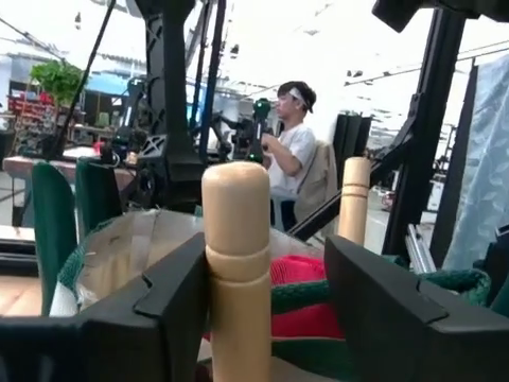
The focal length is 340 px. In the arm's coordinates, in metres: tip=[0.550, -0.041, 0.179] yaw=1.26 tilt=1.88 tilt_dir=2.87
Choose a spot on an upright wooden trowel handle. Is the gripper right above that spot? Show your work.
Upright wooden trowel handle: pixel (235, 244)
Going straight down, the gripper lands at: (264, 290)
Gap right in the picture ≈ -0.011 m
Gap up in the picture ≈ -0.025 m, ignoring height (the point only appears above the landing spot because of the viewpoint)
Picture right, in the arm's axes = (cos(yaw), sin(yaw)) = (cos(1.26), sin(1.26)) = (0.306, 0.952)
Picture up, in the arm's axes = (-sin(yaw), cos(yaw)) = (-0.952, 0.306)
Move = gap right × picture right + gap up × picture up = -0.011 × (0.306, 0.952) + (-0.025) × (-0.952, 0.306) = (0.020, -0.018) m
Target = tip + move = (0.550, -0.041) + (0.020, -0.018) = (0.570, -0.059) m
Distance to move = √(0.020² + (-0.018)²) = 0.027 m
Lined up (within 0.02 m)? 0.027 ≥ 0.02, so no
